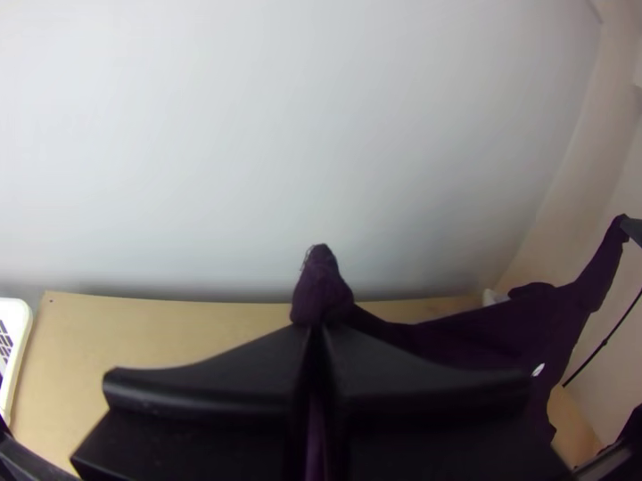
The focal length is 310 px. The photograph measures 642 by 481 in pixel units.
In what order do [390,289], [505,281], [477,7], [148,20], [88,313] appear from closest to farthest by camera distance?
[148,20] → [88,313] → [477,7] → [390,289] → [505,281]

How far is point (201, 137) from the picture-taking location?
49.2 cm

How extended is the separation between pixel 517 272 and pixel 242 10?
4.438 feet

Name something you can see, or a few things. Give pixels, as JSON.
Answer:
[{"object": "white plastic basket", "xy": [20, 322]}]

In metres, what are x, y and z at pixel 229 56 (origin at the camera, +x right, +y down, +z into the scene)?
(-0.150, -0.308, 0.430)

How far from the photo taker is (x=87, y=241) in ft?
1.66

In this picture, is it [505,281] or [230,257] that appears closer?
[230,257]

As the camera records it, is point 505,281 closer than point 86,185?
No

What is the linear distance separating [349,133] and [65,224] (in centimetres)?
61.6

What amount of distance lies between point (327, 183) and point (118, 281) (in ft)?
1.68

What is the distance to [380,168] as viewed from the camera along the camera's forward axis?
0.65m

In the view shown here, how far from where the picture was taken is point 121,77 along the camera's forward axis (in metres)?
0.39

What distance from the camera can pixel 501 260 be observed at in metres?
1.08

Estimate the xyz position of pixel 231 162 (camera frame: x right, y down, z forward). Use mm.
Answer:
(-163, -143, 534)

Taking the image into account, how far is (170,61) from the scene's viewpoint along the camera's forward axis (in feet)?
1.32

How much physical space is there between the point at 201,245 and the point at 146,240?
0.12 metres

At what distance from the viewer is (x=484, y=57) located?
57.0cm

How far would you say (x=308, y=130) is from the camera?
0.55 meters
